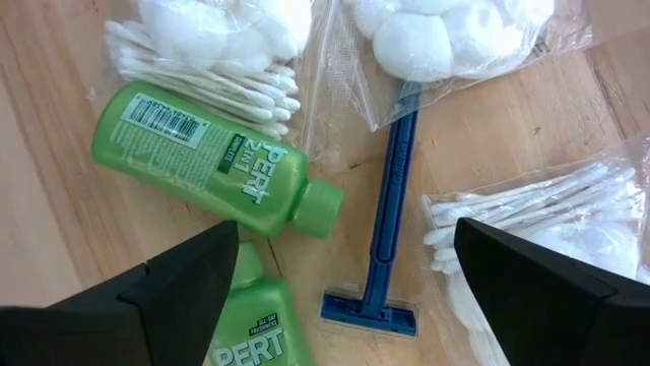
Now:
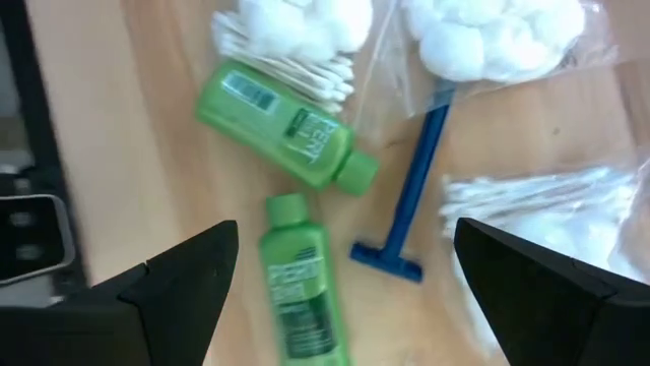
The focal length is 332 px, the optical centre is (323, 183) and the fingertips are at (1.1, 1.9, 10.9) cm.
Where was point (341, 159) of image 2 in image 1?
[295, 192]
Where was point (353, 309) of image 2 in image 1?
out of view
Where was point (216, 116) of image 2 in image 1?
[121, 156]
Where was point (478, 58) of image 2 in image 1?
[445, 51]
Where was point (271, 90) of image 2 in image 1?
[193, 115]
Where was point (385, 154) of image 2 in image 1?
[349, 178]
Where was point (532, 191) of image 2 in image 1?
[529, 201]
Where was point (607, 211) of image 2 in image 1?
[620, 215]
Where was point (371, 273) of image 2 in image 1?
[351, 333]
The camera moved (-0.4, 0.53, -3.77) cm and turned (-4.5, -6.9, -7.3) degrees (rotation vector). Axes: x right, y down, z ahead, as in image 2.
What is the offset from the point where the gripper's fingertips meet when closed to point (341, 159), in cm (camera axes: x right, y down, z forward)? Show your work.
In image 1: (295, 192)
Lens distortion: small
With the camera's turn undone = (295, 192) rotated by (4.5, 6.9, 7.3) degrees = (336, 165)
Disparity in y = 165 − 159 = 6 px, too small to triangulate
Depth ≈ 16.4 cm
Right of the camera = (x − centre x) × depth ÷ focal length = (341 − 323) × 16.4 ÷ 332 = 0.9 cm
Down from the camera = (y − centre y) × depth ÷ focal length = (159 − 183) × 16.4 ÷ 332 = -1.2 cm
Offset = (right, down, depth) − fingertips = (0.9, -1.2, 16.4) − (1.1, 1.9, 10.9) = (-0.2, -3.1, 5.5) cm
Between the fingers? no
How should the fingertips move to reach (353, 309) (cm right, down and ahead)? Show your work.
In image 1: out of view, so can't triangulate
Depth ≈ 18.6 cm
Right of the camera = (x − centre x) × depth ÷ focal length = (353 − 323) × 18.6 ÷ 332 = 1.7 cm
Down from the camera = (y − centre y) × depth ÷ focal length = (309 − 183) × 18.6 ÷ 332 = 7.1 cm
Offset = (right, down, depth) − fingertips = (1.7, 7.1, 18.6) − (1.1, 1.9, 10.9) = (0.6, 5.2, 7.7) cm
Between the fingers? no
